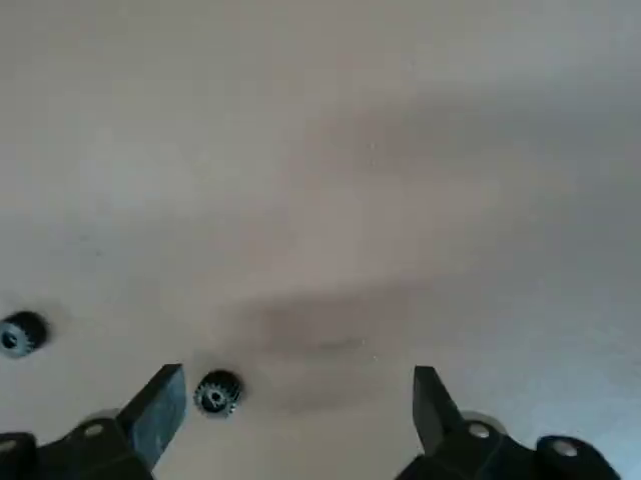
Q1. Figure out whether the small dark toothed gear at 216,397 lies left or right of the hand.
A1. left

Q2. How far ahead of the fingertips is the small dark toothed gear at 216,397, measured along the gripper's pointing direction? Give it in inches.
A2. 1.5

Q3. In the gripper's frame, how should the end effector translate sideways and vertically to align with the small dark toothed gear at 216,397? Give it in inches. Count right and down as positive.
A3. [-1.8, 1.3]

